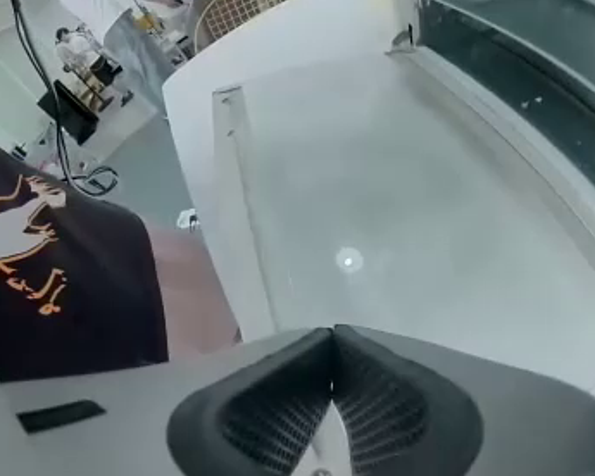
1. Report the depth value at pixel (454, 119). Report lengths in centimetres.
19.6
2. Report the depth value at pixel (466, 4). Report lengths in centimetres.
14.7
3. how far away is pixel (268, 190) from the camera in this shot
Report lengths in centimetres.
25.7
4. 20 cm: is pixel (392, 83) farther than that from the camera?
yes
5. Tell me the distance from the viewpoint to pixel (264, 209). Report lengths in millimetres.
249
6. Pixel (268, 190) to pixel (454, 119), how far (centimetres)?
19.3
